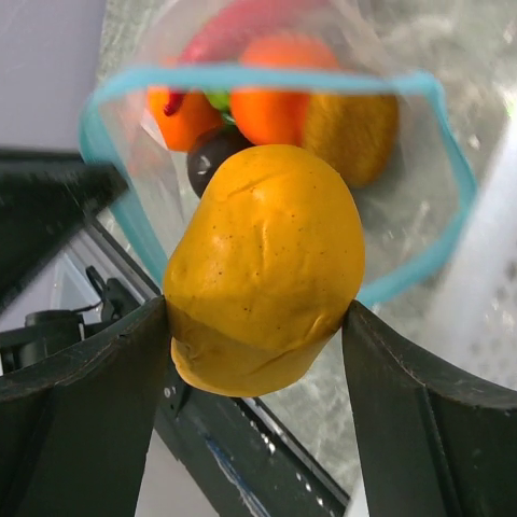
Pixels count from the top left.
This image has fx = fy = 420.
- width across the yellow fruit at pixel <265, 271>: 6cm
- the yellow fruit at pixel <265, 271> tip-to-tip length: 8cm
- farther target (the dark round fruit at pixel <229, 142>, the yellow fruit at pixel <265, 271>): The dark round fruit
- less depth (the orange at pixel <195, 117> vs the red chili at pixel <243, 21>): The red chili
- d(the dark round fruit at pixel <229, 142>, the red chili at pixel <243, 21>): 8cm
